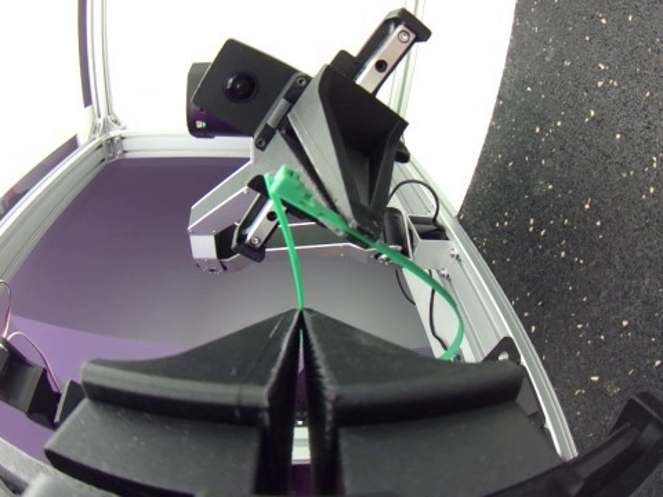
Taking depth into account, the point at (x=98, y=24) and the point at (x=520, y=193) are 90.8cm apart.
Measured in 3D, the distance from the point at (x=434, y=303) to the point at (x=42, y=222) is 77.8cm.
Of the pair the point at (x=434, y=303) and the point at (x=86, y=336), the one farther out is the point at (x=86, y=336).
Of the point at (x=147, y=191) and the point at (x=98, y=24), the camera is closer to the point at (x=98, y=24).
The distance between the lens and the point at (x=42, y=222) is 41.3cm.
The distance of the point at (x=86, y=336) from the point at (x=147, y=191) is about 98.5cm.
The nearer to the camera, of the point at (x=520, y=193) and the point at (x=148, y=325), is the point at (x=520, y=193).
